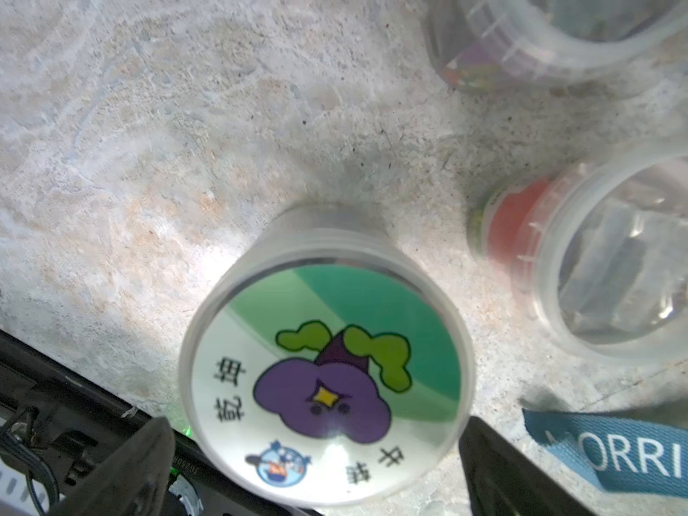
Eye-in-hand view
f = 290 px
### What margin of depth does point x=132, y=291 have over point x=260, y=377, in mm? Return JSON.
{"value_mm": 87}

### What margin of depth does point x=441, y=245 have over point x=293, y=257, in mm? Return JSON.
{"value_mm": 93}

### What margin of depth does point x=171, y=23 have over point x=317, y=403, in mm? Return JSON.
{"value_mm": 53}

### Need depth of point x=338, y=472 from the camera. Report lengths in mm. Return JSON.
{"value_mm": 79}

### How much is the distance from point x=260, y=377 to point x=441, y=245, in mm? Return JSON.
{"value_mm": 119}

